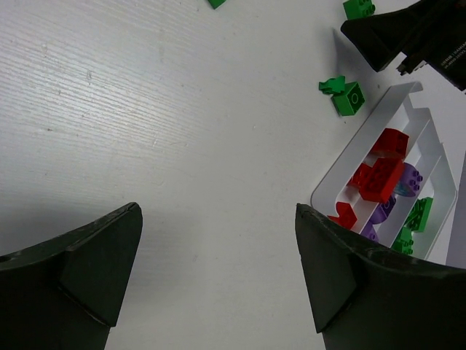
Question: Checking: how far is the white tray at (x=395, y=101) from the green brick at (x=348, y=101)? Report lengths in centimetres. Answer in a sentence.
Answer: Going straight from the white tray at (x=395, y=101) to the green brick at (x=348, y=101) covers 11.0 cm.

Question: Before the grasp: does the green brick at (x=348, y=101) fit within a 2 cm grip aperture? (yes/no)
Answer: no

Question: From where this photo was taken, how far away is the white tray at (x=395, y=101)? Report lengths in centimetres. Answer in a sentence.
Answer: In camera coordinates, the white tray at (x=395, y=101) has a depth of 41.8 cm.

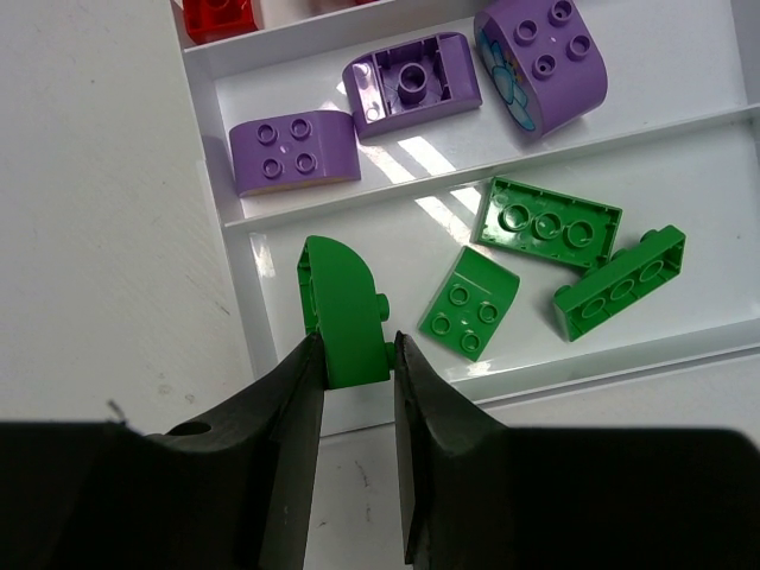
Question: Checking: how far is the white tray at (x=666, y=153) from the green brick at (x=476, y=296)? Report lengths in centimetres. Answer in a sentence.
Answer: Going straight from the white tray at (x=666, y=153) to the green brick at (x=476, y=296) covers 12.1 cm.

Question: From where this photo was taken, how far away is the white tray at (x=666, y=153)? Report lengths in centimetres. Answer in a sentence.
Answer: In camera coordinates, the white tray at (x=666, y=153) has a depth of 23.1 cm.

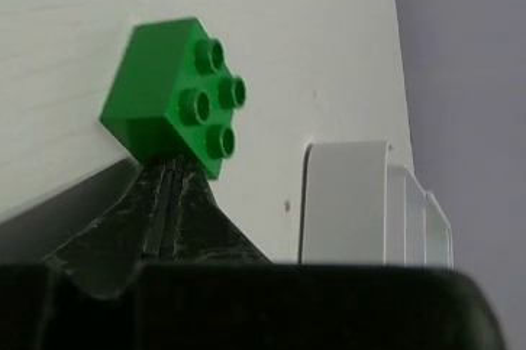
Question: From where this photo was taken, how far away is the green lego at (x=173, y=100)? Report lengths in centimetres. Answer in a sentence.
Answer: In camera coordinates, the green lego at (x=173, y=100) has a depth of 13.5 cm.

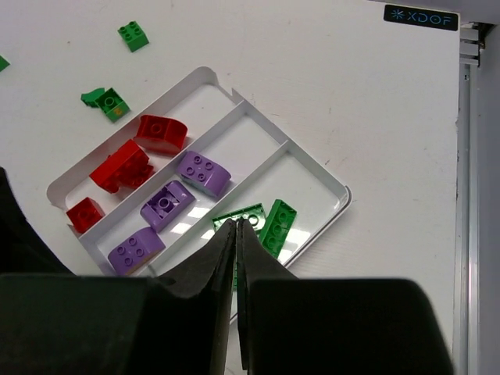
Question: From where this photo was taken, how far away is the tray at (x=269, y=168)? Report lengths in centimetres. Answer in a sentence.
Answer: In camera coordinates, the tray at (x=269, y=168) has a depth of 39.7 cm.

